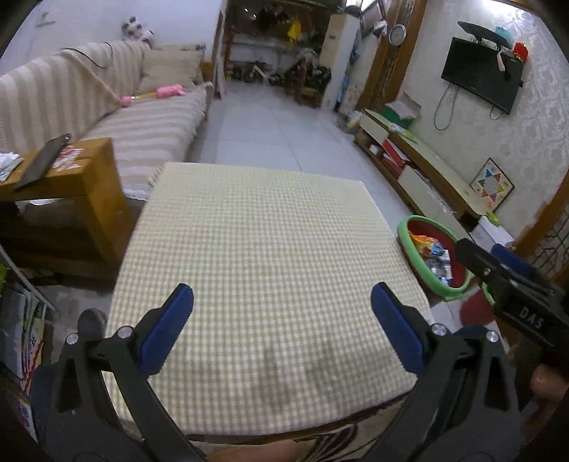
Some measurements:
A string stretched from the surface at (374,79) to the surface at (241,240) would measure 2.72 metres.
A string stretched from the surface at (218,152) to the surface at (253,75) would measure 3.26 metres.
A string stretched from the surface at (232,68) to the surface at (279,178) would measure 4.24 metres.
